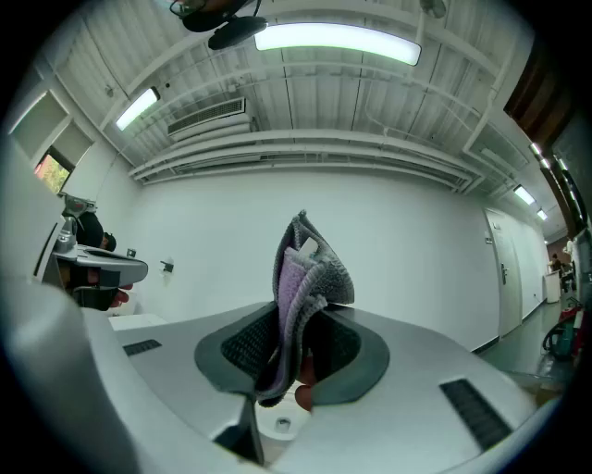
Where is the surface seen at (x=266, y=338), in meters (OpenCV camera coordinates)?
(-0.021, 0.073, 0.082)

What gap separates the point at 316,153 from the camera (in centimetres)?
153.1

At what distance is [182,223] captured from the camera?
1.541m

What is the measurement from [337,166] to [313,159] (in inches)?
11.94

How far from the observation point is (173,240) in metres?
1.455

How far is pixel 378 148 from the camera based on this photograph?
1.277 meters

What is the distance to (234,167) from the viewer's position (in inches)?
67.16

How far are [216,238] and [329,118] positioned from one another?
1873 millimetres

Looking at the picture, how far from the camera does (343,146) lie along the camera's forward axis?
4.298 feet

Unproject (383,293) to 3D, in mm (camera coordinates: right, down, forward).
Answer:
(768, 539, 1065)

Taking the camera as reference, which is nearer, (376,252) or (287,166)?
(376,252)

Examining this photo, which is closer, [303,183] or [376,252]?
[376,252]

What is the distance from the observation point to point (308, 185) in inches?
62.47

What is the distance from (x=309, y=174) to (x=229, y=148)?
104.3cm

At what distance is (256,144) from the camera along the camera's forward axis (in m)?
1.436

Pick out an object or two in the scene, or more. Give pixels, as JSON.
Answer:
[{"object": "cloth", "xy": [310, 263]}]

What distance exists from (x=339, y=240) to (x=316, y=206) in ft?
1.406

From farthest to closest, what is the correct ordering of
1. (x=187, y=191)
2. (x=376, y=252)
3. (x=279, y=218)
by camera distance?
(x=187, y=191) > (x=279, y=218) > (x=376, y=252)
